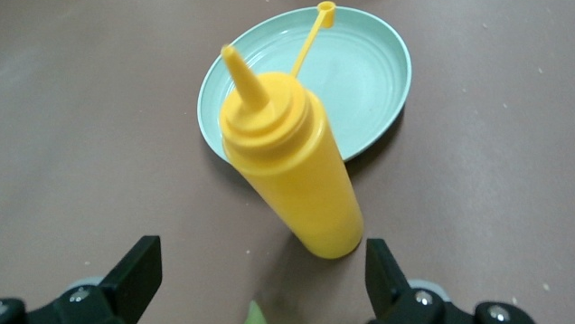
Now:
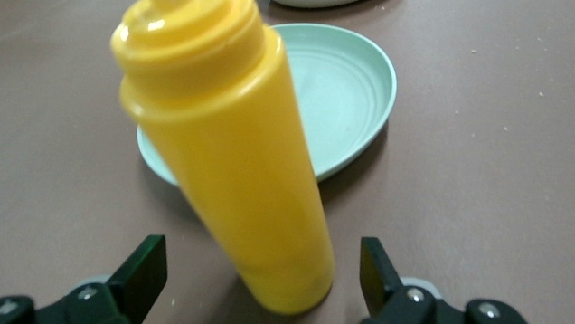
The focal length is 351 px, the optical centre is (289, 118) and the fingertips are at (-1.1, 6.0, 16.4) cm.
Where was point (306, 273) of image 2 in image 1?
[343, 236]
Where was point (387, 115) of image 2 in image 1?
[404, 100]
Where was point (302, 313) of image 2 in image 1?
[341, 257]
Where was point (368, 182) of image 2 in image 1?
[388, 155]
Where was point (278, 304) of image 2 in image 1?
[323, 253]
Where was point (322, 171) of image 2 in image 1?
[351, 154]
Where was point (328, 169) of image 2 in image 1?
[356, 152]
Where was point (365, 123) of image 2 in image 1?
[385, 104]
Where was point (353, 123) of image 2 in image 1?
[374, 103]
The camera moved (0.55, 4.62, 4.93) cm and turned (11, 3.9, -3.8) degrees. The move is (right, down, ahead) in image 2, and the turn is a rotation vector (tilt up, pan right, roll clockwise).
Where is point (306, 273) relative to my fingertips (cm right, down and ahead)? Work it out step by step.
Same point in image 1: (343, 236)
Lens distortion: small
Without the rotation = (343, 236) rotated by (-11, -3.9, 3.8) degrees = (312, 319)
Shift in y = 319 - 273 = 46 px
Pixels from centre = 319 - 118 = 201 px
Depth = (focal length * move down - pixels from centre * move ahead) / shift = (351 * 4.62 - 201 * 4.93) / 46 = (1621.62 - 990.93) / 46 = 630.69 / 46 = 13.7 cm
Right of the camera = (x - centre x) * depth / focal length = (306 - 289) * 13.7 / 351 = 0.7 cm
Down from the camera = (y - centre y) * depth / focal length = (273 - 118) * 13.7 / 351 = 6.0 cm
From the fingertips = (right, down, depth) - fingertips = (0.7, 6.0, 13.7) - (-1.1, 6.0, 16.4) = (1.8, 0.0, -2.7) cm
Would the fingertips close on that exact spot? maybe
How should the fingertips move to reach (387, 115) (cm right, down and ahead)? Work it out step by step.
Same point in image 1: (404, 100)
Lens distortion: small
Without the rotation = (404, 100) rotated by (-11, -3.9, 3.8) degrees = (378, 174)
Shift in y = 174 - 115 = 59 px
Pixels from centre = 174 - 118 = 56 px
Depth = (focal length * move down - pixels from centre * move ahead) / shift = (351 * 4.62 - 56 * 4.93) / 59 = (1621.62 - 276.08) / 59 = 1345.54 / 59 = 22.8 cm
Right of the camera = (x - centre x) * depth / focal length = (387 - 289) * 22.8 / 351 = 6.4 cm
Down from the camera = (y - centre y) * depth / focal length = (115 - 118) * 22.8 / 351 = -0.2 cm
From the fingertips = (right, down, depth) - fingertips = (6.4, -0.2, 22.8) - (-1.1, 6.0, 16.4) = (7.5, -6.2, 6.4) cm
Would the fingertips close on that exact spot? no
